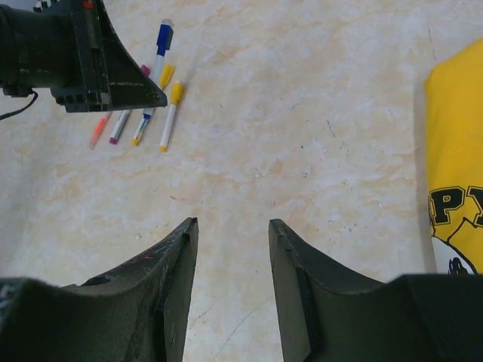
[INFO] fingertips to the dark blue pen cap at pixel (164, 37): 25.9 cm
[INFO] tool tip to the yellow cloth at pixel (453, 86): 25.4 cm
